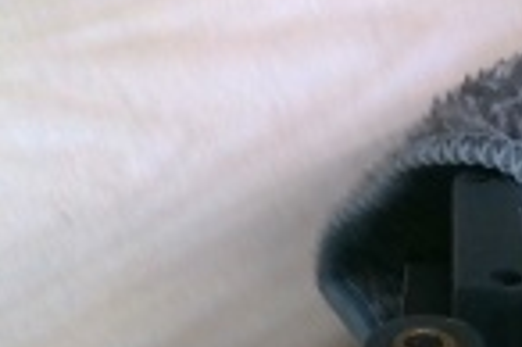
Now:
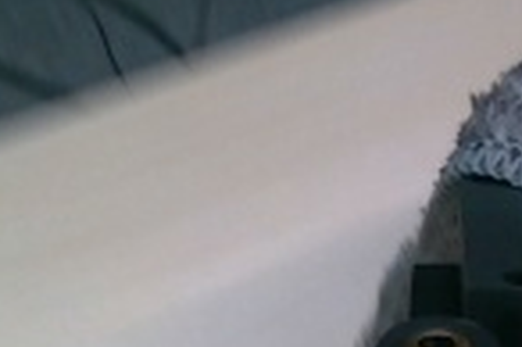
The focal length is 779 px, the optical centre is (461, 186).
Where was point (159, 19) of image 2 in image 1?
out of view
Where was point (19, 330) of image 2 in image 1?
out of view
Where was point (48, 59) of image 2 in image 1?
out of view
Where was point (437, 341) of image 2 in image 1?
on the gripper
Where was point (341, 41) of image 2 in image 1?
out of view
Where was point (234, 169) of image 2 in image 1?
out of view
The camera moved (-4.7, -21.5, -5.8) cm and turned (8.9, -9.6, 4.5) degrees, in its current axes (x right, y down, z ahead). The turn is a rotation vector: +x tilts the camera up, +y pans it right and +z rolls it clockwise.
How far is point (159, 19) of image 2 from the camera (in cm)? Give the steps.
Match in image 1: out of view, so can't triangulate
Depth by eye ~ 123.3 cm
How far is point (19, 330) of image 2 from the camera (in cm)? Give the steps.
Match in image 1: out of view, so can't triangulate
Depth by eye ~ 30.7 cm
